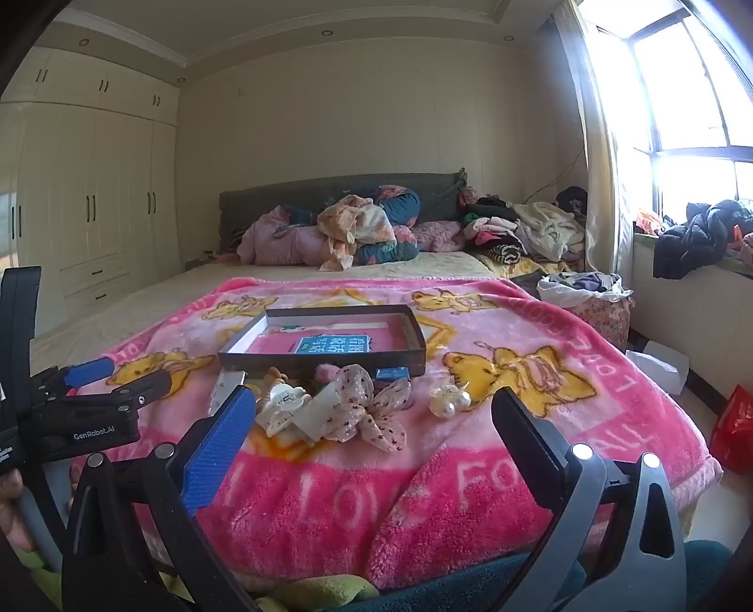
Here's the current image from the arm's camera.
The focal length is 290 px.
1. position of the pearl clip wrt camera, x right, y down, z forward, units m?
(0.083, 0.100, 0.296)
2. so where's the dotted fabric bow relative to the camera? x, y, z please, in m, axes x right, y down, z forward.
(-0.001, 0.107, 0.292)
